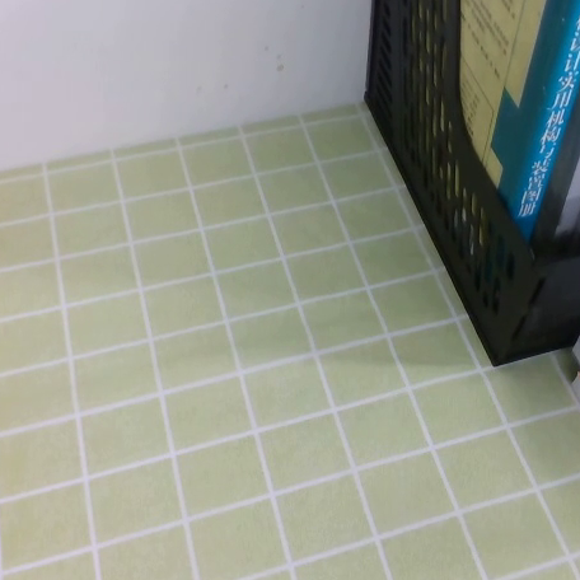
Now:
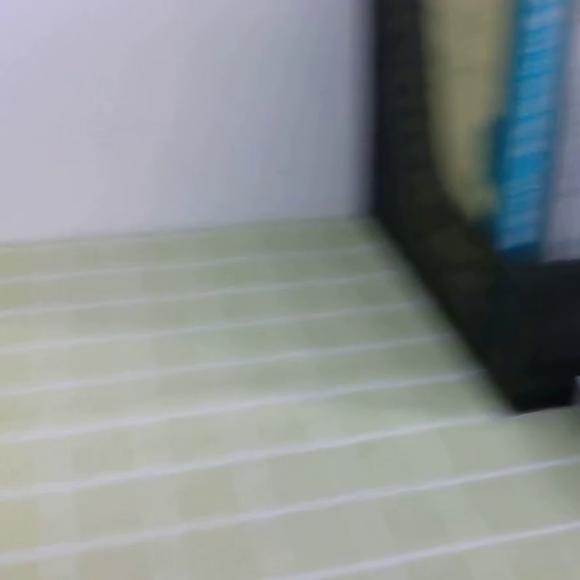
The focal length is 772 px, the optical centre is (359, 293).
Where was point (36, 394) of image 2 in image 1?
[54, 367]
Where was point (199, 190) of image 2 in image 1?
[181, 101]
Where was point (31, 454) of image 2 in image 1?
[60, 436]
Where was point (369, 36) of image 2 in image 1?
out of view
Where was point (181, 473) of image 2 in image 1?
[198, 450]
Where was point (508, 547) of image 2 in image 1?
[489, 512]
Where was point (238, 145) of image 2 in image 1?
[218, 54]
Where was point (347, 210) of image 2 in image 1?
[338, 102]
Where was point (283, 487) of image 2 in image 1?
[290, 460]
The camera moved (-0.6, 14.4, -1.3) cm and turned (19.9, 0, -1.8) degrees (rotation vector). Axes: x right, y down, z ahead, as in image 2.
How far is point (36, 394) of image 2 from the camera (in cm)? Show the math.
Same point in image 1: (54, 367)
Lens distortion: small
Without the rotation = (54, 367) rotated by (-19.9, 0, 1.8) degrees = (17, 648)
Disparity in y = 648 - 394 = 254 px
Pixels from centre = 648 - 293 = 355 px
Depth = (focal length × move down - pixels from centre × move ahead) / disparity = (772 × 14.4 - 355 × (-1.3)) / 254 = (11116.8 - (-461.5)) / 254 = 11578.3 / 254 = 45.6 cm
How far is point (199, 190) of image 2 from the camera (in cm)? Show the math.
Same point in image 1: (181, 101)
Lens distortion: small
Without the rotation = (181, 101) rotated by (-19.9, 0, 1.8) degrees = (187, 368)
Disparity in y = 368 - 190 = 178 px
Pixels from centre = 368 - 293 = 75 px
Depth = (focal length × move down - pixels from centre × move ahead) / disparity = (772 × 14.4 - 75 × (-1.3)) / 178 = (11116.8 - (-97.5)) / 178 = 11214.3 / 178 = 63.0 cm
